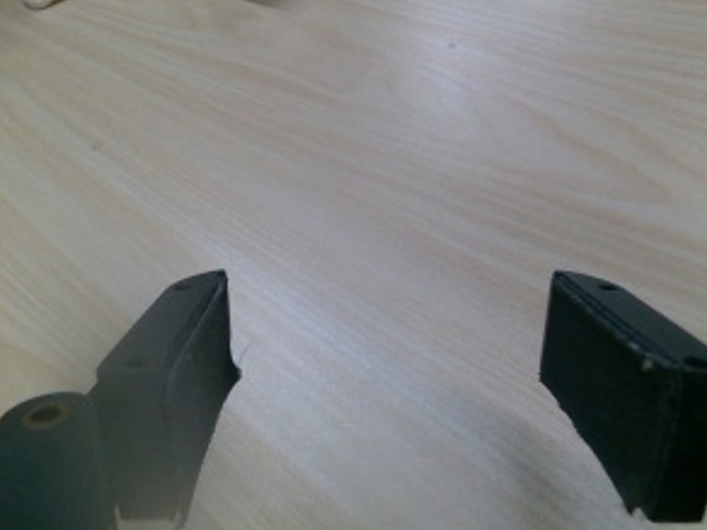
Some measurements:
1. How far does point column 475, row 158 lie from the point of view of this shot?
18.7 centimeters
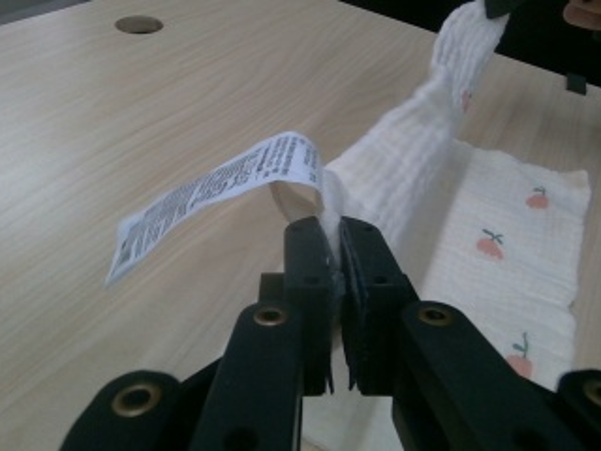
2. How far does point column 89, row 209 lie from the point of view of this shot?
24.8 centimeters
